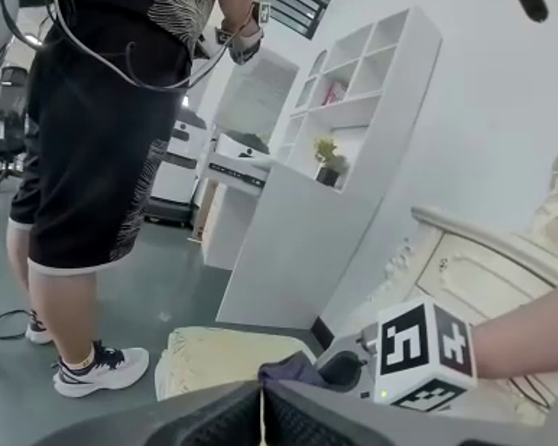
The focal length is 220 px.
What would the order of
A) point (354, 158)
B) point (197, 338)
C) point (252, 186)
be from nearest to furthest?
point (197, 338) < point (252, 186) < point (354, 158)

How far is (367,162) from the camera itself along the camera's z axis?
99.2 cm

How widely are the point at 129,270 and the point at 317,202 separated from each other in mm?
1045

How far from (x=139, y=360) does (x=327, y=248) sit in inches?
36.14

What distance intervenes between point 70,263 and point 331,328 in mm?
1152

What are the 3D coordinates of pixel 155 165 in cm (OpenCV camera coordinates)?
(-23.1, -11.9, 38.3)

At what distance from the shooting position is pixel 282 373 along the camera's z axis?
0.732ft

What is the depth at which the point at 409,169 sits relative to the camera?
3.274 ft

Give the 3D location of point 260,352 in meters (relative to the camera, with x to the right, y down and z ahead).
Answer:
(-0.025, 0.197, 0.291)

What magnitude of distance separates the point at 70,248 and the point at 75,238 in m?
0.022

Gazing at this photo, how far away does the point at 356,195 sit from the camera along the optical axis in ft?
3.351

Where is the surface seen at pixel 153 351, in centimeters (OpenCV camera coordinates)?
(-45.3, 45.2, 61.6)

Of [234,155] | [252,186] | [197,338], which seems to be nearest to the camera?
[197,338]

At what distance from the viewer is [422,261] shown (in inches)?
16.12

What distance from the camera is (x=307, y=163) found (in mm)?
1601

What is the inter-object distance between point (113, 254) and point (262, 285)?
27.56 inches

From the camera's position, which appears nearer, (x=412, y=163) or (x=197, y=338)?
(x=197, y=338)

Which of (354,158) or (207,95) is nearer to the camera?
(354,158)

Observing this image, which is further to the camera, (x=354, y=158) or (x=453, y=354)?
(x=354, y=158)

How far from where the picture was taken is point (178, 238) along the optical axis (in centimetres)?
173.9

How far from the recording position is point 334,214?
39.54 inches

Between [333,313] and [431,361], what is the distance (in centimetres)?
108.4

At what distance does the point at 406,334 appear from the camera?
15.1 cm
